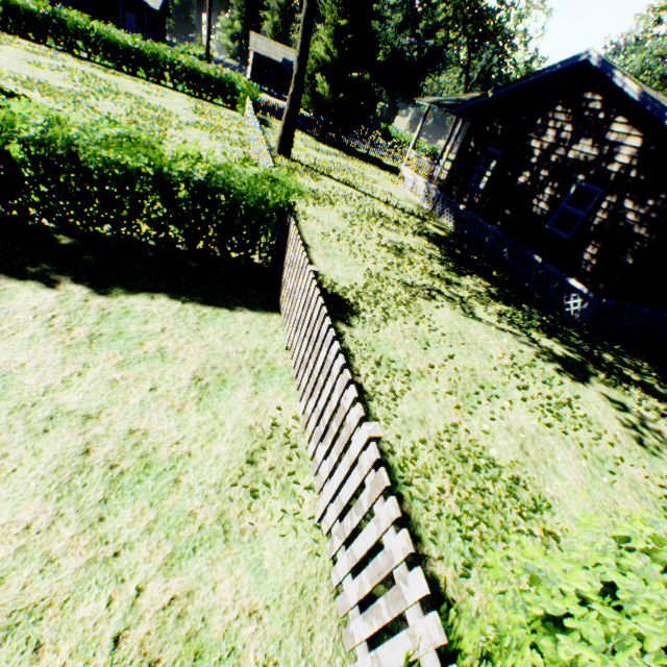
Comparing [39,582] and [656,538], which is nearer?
[656,538]

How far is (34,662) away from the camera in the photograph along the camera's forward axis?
2033 mm

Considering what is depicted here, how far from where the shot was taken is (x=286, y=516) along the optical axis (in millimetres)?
3170

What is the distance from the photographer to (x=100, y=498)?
2.81 m

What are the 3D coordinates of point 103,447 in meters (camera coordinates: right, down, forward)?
(-2.16, 1.07, 3.14)

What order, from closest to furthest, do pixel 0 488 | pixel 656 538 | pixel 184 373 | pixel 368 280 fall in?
pixel 656 538 < pixel 0 488 < pixel 184 373 < pixel 368 280

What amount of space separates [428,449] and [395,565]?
8.52 feet

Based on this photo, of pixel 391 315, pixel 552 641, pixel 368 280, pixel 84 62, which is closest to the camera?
pixel 552 641

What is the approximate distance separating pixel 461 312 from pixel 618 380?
4.03 meters

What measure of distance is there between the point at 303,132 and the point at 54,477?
30.7 m

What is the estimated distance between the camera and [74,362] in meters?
3.76

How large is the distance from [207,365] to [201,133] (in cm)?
1499

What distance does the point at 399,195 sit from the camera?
61.6 feet

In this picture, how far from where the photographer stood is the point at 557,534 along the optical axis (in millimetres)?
3994

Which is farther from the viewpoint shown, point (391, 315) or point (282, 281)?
point (391, 315)

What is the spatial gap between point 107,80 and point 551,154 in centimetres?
2196

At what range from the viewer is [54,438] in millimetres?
3068

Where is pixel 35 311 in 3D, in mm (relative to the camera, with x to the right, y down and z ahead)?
(-3712, -280, 4160)

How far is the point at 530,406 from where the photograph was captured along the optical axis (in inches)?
236

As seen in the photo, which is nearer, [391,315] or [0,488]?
[0,488]

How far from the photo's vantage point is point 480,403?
5.55 m

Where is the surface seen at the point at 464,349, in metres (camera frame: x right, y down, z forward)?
(2.70, 0.33, 6.89)

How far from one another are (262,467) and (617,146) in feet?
42.4
